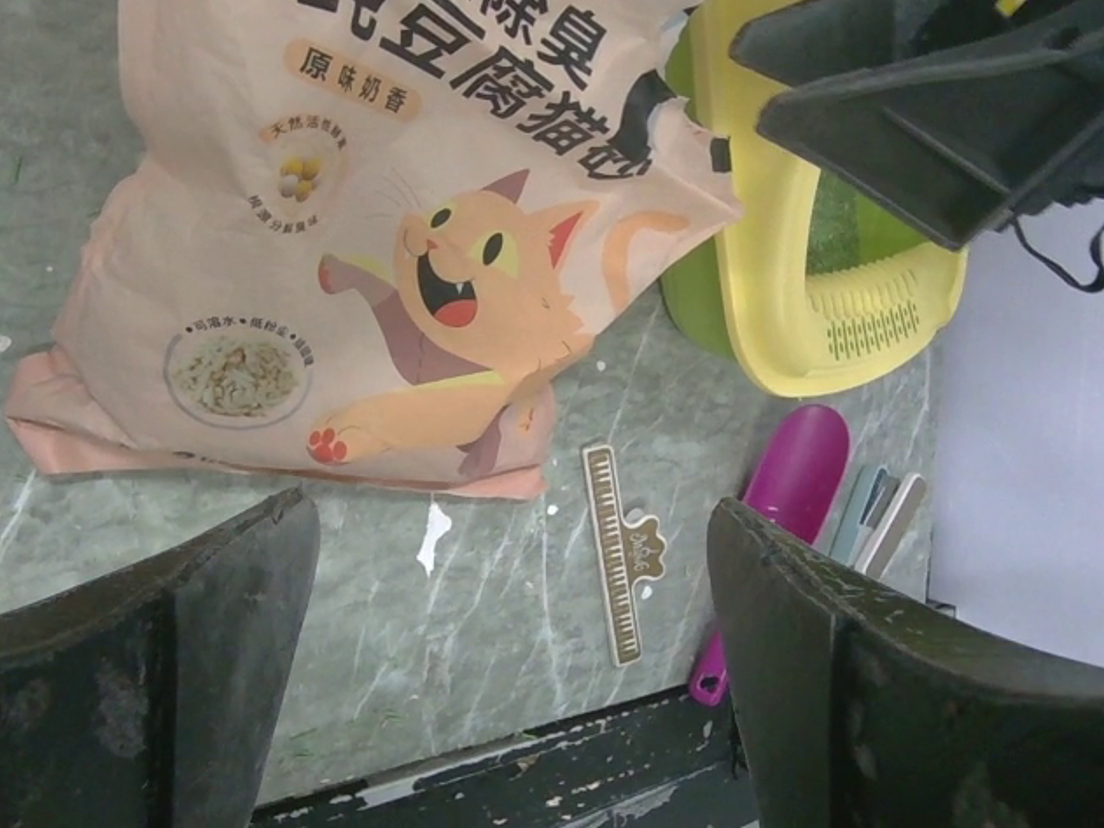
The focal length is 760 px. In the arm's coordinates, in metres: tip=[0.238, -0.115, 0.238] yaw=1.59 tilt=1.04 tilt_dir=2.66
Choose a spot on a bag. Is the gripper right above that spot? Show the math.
Bag: at (427, 179)
Where the gripper would land: (234, 446)
Offset right in the image ≈ 0.051 m
Offset up in the image ≈ 0.097 m
Image right, in the arm's axes = (cos(yaw), sin(yaw)) = (cos(1.59), sin(1.59)) = (-0.019, 1.000)
Image up, in the arm's axes = (-sin(yaw), cos(yaw)) = (-1.000, -0.019)
Move = offset right * image right + offset up * image up = 0.051 * (-0.019, 1.000) + 0.097 * (-1.000, -0.019) = (-0.098, 0.049) m
New position = tip + move = (0.238, -0.115) + (-0.098, 0.049) = (0.140, -0.066) m
Length of the move = sqrt((-0.098)^2 + 0.049^2) = 0.110 m
Lined up (within 0.02 m)? 0.110 >= 0.02, so no
